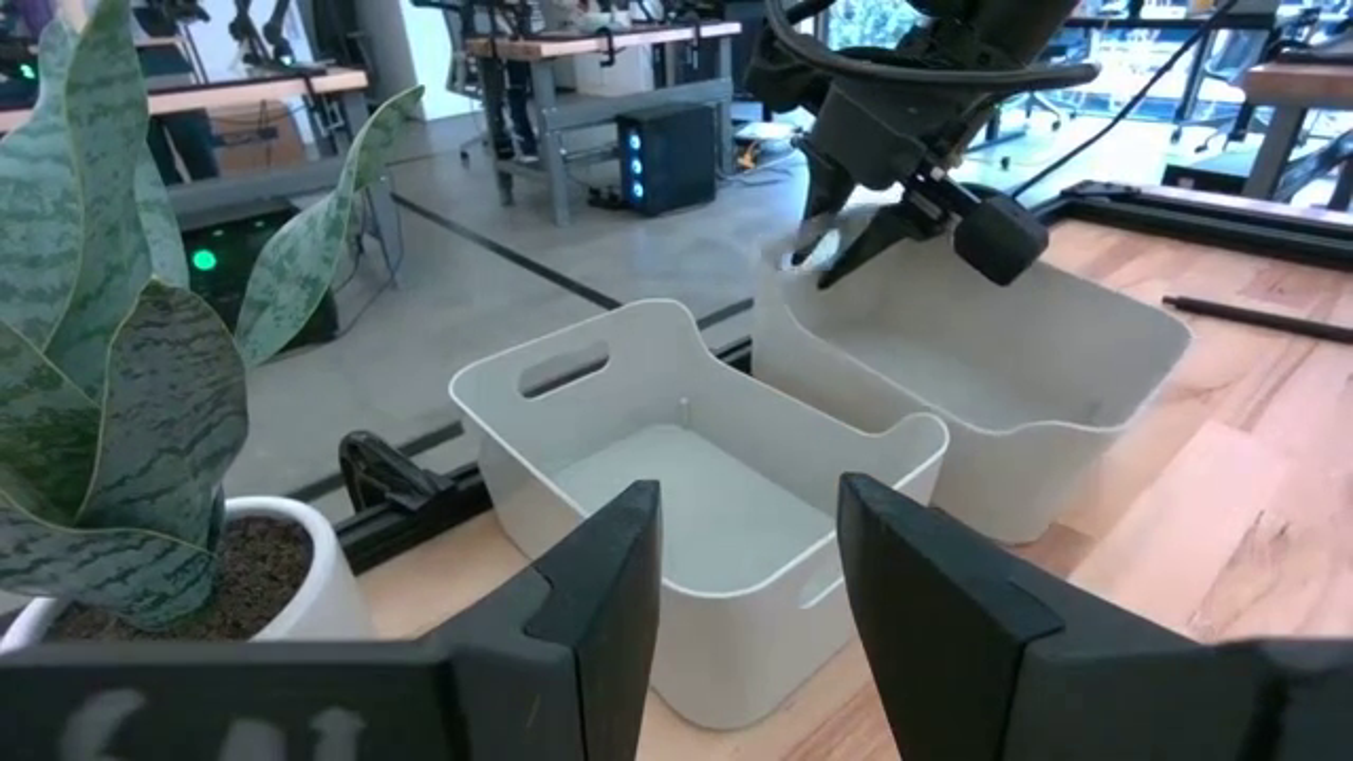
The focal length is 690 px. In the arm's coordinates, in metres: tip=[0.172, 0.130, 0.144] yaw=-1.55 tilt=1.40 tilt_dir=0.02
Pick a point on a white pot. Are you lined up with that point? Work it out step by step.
White pot: pixel (326, 614)
Going straight down, the gripper lands: below the picture
Gap right in the picture: about -0.128 m
Gap up in the picture: about 0.069 m
Picture right, in the arm's axes = (cos(yaw), sin(yaw)) = (cos(-1.55), sin(-1.55)) = (0.021, -1.000)
Picture up, in the arm's axes = (-sin(yaw), cos(yaw)) = (1.000, 0.021)
Move = gap right * picture right + gap up * picture up = -0.128 * (0.021, -1.000) + 0.069 * (1.000, 0.021) = (0.066, 0.129) m
Goal = tip + move = (0.172, 0.130) + (0.066, 0.129) = (0.238, 0.259) m
Distance to move = sqrt(0.066^2 + 0.129^2) = 0.145 m
Lined up (within 0.02 m)? 0.145 >= 0.02, so no
